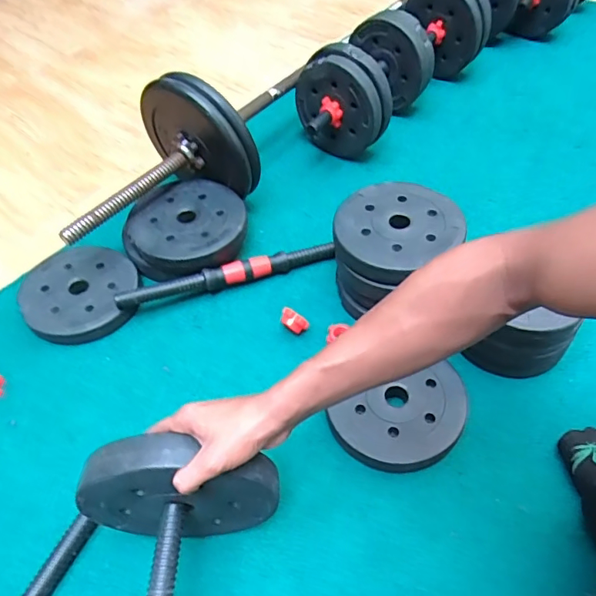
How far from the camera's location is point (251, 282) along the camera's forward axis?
79.0 cm

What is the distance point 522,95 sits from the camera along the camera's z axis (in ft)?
3.65

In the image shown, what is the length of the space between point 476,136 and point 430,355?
0.78 meters

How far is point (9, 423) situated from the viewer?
0.67 m

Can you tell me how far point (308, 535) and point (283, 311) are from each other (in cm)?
30.8

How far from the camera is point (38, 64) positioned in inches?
51.04

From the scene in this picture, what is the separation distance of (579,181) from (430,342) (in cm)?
78.0

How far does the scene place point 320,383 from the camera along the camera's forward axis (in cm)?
40.9

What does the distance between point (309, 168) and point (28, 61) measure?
79.9 centimetres

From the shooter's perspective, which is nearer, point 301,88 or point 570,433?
point 570,433

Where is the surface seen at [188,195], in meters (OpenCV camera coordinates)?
(-0.176, -0.163, 0.834)

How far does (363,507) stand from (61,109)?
1.08 m

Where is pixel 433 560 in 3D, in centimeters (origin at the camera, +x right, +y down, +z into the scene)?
(15.3, 29.8, 52.2)

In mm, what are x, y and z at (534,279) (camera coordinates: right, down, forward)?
(164, -12, 330)

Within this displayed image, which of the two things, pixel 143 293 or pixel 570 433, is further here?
pixel 143 293

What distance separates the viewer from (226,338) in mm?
743

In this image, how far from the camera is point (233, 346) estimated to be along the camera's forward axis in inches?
28.95

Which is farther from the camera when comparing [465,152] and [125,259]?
[465,152]

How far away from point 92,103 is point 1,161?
24.3 cm

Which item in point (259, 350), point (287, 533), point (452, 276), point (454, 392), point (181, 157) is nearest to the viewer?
point (452, 276)

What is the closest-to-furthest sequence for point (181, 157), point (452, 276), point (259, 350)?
point (452, 276) < point (259, 350) < point (181, 157)

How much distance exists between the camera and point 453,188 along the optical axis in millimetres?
930

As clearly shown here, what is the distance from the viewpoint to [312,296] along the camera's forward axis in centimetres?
78.7
